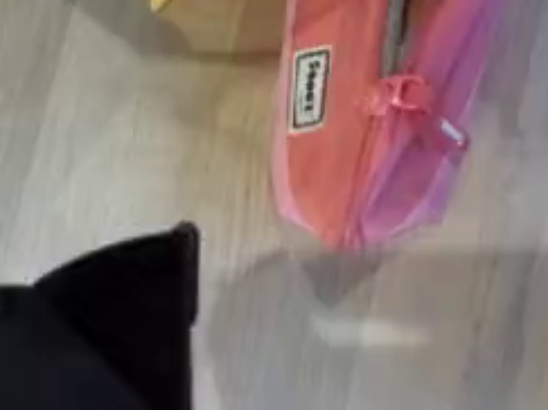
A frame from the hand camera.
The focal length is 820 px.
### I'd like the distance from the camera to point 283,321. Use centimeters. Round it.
39 centimeters

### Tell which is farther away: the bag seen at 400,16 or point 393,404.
point 393,404

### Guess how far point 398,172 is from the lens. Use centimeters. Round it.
33 centimeters

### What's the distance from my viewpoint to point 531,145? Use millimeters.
380 millimeters

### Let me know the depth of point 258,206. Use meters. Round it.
0.40 meters

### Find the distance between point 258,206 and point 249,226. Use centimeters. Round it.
1 centimeter

